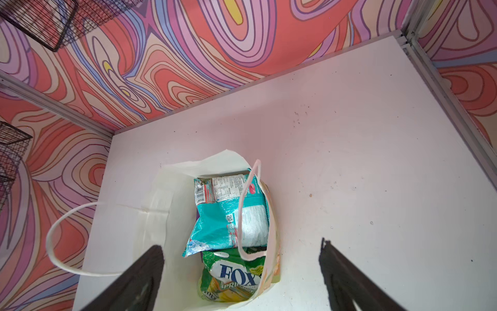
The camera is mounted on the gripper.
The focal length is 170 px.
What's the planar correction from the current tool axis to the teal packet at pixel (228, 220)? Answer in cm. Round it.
2 cm left, then 14 cm down
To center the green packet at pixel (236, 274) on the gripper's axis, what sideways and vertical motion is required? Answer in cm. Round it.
1 cm left, then 17 cm down
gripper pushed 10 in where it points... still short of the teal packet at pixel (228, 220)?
no
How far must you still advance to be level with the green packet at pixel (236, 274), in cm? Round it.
roughly 9 cm
